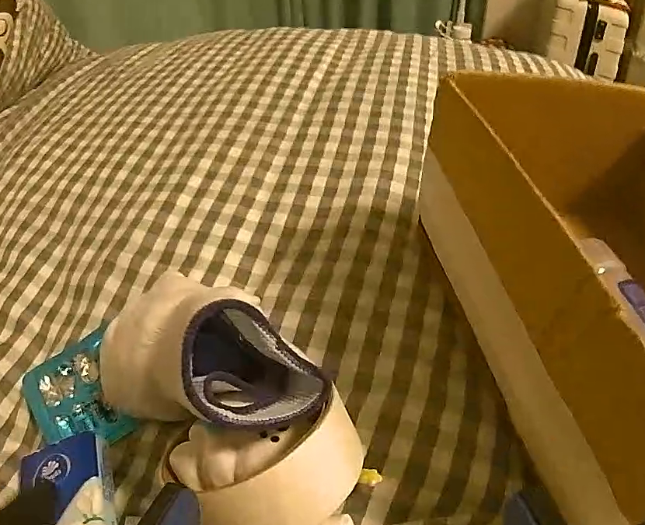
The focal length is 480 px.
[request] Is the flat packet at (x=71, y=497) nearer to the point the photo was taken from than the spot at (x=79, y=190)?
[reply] yes
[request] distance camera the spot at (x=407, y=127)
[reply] 0.373m
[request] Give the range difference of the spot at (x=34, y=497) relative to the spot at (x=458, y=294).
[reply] -0.089m
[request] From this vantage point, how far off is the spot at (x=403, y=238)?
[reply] 0.292m
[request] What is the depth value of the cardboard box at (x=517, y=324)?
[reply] 0.175m
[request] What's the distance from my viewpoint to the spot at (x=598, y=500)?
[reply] 0.132m
